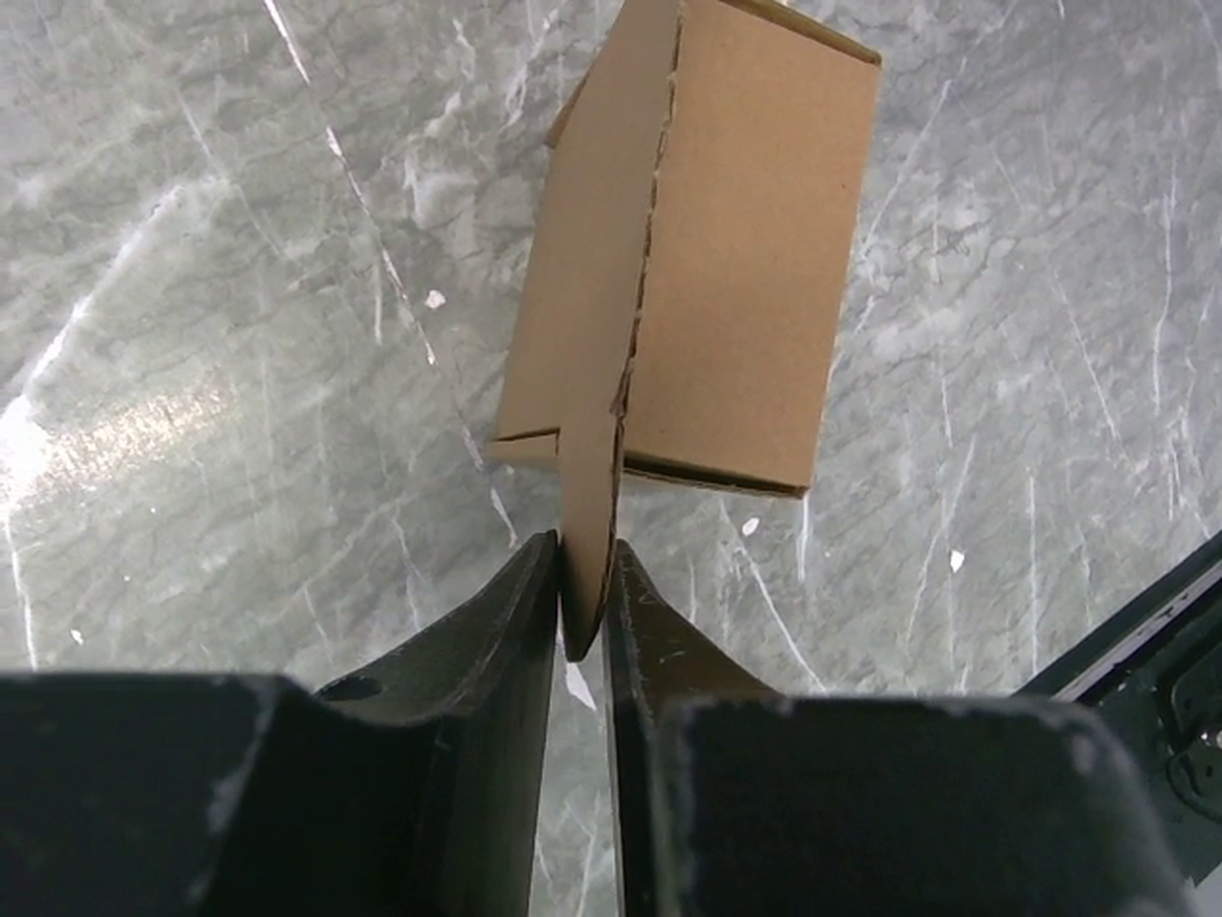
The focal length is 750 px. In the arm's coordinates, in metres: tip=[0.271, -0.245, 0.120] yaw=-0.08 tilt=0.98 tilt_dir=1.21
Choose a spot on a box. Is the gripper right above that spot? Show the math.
Box: pixel (680, 314)
Spot straight below the gripper: (468, 526)
Error right in the picture: about 0.024 m
Error up in the picture: about 0.051 m
Picture right, in the arm's axes = (cos(yaw), sin(yaw)) = (cos(-0.08), sin(-0.08)) = (0.997, -0.080)
Picture up, in the arm's axes = (-sin(yaw), cos(yaw)) = (0.080, 0.997)
Move = error right * picture right + error up * picture up = 0.024 * (0.997, -0.080) + 0.051 * (0.080, 0.997) = (0.028, 0.049) m
Goal = tip + move = (0.271, -0.245) + (0.028, 0.049) = (0.299, -0.196) m
Distance to move = sqrt(0.028^2 + 0.049^2) = 0.056 m
Lined up (within 0.02 m)? 0.056 >= 0.02, so no
